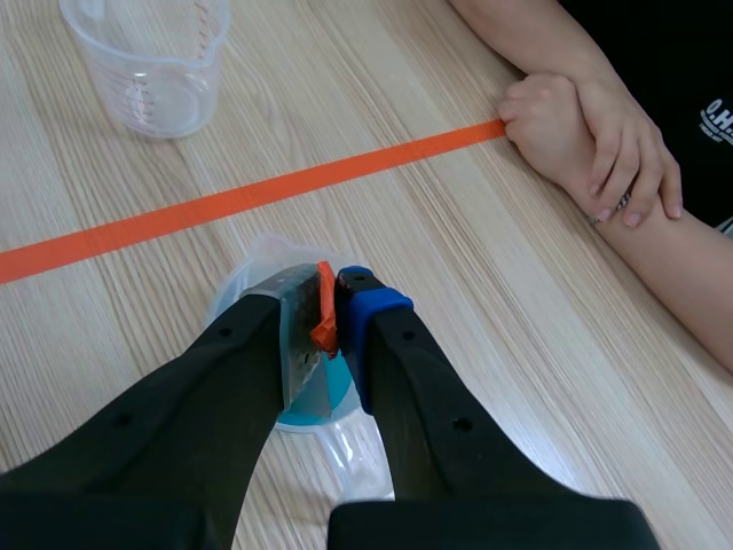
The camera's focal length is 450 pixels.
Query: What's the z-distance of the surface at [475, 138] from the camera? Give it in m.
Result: 0.439
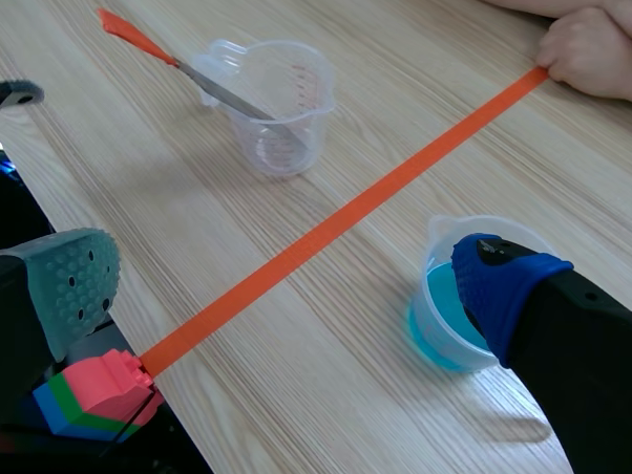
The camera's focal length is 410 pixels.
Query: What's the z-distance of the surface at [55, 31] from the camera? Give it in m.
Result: 0.479
